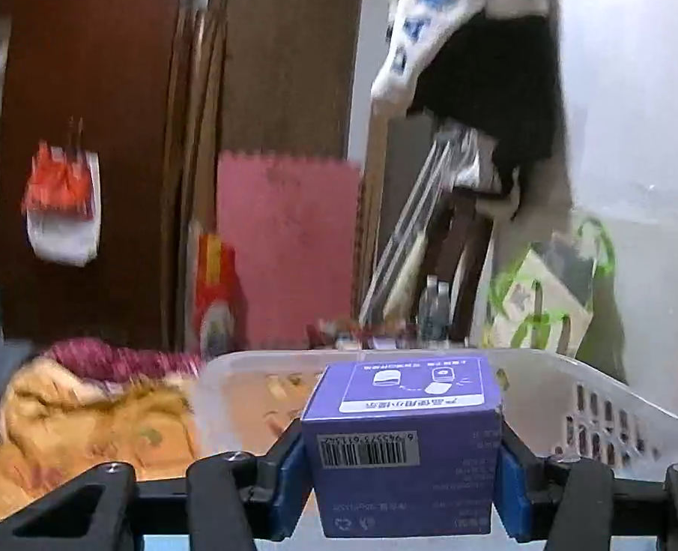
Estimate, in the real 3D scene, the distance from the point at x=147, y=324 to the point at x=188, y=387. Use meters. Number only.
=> 1.29
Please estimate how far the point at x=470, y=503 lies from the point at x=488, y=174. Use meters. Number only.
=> 1.32
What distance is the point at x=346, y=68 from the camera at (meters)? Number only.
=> 2.75
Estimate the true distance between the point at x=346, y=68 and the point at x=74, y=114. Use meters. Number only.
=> 1.37
